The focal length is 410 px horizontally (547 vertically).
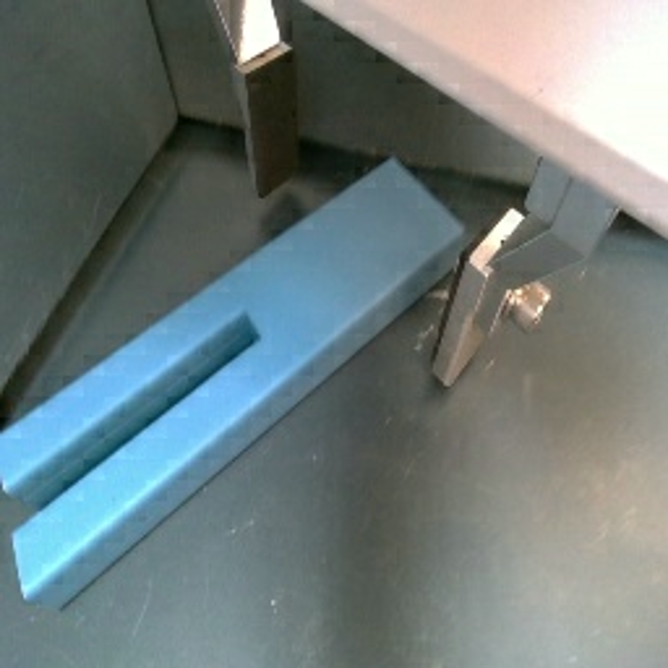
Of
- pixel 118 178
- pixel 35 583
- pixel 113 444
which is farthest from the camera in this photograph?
pixel 118 178

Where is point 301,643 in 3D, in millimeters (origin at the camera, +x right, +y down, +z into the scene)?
(-6, 59, 103)

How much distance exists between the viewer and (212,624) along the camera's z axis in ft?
0.347

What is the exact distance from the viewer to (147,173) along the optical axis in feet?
0.605

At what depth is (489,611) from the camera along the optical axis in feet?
0.344

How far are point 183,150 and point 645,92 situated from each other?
0.182 m

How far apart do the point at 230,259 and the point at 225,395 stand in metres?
0.057

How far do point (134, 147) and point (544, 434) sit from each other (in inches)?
6.95

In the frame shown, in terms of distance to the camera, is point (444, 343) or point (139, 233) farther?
point (139, 233)

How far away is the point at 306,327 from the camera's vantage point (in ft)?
0.419

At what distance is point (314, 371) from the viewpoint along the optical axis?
0.128m

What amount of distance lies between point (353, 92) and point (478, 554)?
0.137 m

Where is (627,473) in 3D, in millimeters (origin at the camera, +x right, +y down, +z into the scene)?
(88, 30, 119)

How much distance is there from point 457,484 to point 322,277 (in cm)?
6.4

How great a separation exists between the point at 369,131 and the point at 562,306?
9.0 centimetres

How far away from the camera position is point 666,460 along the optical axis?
12.0 cm

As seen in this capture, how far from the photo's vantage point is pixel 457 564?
0.361 feet

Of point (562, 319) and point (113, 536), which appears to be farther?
point (562, 319)

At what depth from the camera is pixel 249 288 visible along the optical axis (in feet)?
0.444

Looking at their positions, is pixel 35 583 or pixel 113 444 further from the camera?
pixel 113 444

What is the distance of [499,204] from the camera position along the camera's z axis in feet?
0.551

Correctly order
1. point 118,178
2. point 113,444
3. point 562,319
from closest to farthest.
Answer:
point 113,444, point 562,319, point 118,178

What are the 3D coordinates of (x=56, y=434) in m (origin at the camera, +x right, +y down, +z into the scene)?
(-0.076, 0.021, 0.115)
